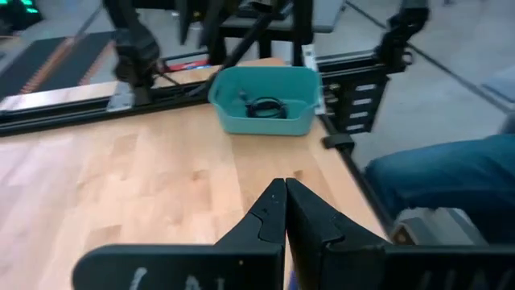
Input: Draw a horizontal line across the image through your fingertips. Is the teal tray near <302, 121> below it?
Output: No.
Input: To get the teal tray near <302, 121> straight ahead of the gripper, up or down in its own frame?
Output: Go down.
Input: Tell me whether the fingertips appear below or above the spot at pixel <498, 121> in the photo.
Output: In the photo, the fingertips are below the spot at pixel <498, 121>.
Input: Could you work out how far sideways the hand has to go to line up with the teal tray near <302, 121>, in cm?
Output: Probably 6.5cm right.
